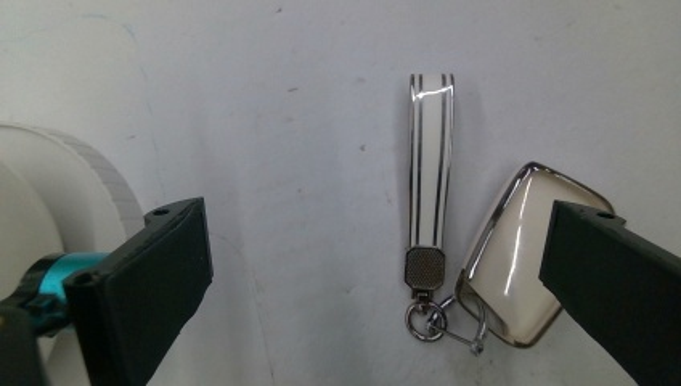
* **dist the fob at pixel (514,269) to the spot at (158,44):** 8.0 in
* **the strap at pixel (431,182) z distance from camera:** 5.5 in
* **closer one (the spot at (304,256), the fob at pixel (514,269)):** the fob at pixel (514,269)
